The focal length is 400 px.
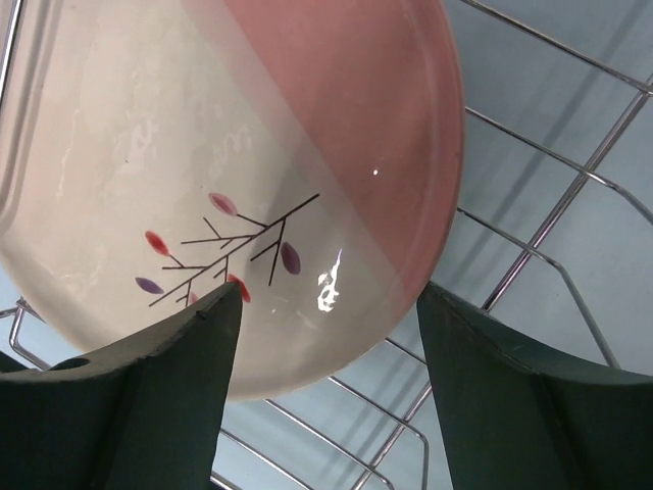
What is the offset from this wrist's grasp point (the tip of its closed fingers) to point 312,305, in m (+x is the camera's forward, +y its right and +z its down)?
(0.013, -0.006, 0.008)

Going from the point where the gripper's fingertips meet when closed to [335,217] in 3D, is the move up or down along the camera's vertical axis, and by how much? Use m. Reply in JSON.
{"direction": "up", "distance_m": 0.027}

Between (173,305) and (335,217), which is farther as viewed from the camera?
(173,305)

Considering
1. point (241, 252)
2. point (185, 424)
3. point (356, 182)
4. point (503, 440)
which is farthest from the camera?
point (241, 252)

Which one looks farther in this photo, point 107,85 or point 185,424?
point 107,85

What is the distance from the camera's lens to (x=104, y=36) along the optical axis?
0.160m

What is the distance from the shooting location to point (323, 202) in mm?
154

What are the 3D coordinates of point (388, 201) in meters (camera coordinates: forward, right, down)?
(0.145, 0.021, -0.015)

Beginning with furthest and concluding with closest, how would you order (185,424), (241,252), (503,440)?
1. (241,252)
2. (185,424)
3. (503,440)

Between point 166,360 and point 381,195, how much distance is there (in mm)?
91

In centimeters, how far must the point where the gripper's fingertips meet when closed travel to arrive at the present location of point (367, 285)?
1.6

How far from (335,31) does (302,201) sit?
6.1 centimetres

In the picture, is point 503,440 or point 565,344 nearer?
point 503,440

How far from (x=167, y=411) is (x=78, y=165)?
139 mm

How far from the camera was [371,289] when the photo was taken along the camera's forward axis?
0.154 m

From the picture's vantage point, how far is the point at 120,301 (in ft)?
0.622

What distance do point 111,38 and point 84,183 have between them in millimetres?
63

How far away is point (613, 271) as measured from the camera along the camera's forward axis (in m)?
0.168

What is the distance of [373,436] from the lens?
8.32 inches

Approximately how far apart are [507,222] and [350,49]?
9.8 cm

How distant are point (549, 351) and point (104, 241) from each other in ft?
0.600

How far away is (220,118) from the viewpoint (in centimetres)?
15.9

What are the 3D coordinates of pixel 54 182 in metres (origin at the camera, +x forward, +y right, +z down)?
(0.181, -0.125, -0.028)

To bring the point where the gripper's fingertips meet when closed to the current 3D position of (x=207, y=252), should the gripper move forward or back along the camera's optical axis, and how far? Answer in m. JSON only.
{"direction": "forward", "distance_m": 0.024}

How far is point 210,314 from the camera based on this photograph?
115 mm

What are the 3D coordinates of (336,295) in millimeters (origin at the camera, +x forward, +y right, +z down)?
(158, 2, 20)

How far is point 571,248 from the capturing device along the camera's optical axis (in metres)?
0.170
